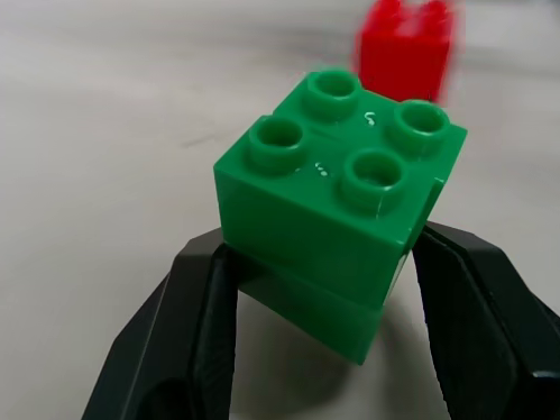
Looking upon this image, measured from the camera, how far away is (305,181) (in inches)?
2.93

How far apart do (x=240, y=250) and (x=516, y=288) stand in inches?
1.87

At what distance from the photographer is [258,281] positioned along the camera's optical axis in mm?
87

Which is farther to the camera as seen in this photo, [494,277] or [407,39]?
[407,39]

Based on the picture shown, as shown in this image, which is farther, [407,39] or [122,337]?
[407,39]

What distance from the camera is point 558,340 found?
2.36 inches

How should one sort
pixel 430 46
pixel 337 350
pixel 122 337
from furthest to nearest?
1. pixel 430 46
2. pixel 337 350
3. pixel 122 337

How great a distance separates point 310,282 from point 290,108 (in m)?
0.033

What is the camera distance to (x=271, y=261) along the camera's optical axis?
8.2 centimetres

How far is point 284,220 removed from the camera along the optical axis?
0.075 meters

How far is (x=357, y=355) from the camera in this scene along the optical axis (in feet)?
0.281

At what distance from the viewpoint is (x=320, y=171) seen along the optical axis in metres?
0.076

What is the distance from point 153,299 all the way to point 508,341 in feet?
0.178

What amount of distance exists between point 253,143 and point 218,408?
0.043m

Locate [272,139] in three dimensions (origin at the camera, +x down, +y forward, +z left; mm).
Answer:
(-13, 81, 1)

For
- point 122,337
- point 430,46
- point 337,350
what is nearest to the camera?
point 122,337

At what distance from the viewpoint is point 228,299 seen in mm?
81

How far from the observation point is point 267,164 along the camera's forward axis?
7.4 cm

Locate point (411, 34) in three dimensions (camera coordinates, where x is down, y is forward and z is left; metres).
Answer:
(-0.058, 0.146, -0.044)

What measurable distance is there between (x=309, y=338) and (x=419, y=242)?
0.032m

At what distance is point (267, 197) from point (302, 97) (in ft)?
0.083

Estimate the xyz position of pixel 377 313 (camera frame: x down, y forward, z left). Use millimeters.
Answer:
(19, 79, -17)

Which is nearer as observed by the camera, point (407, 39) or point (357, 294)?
point (357, 294)
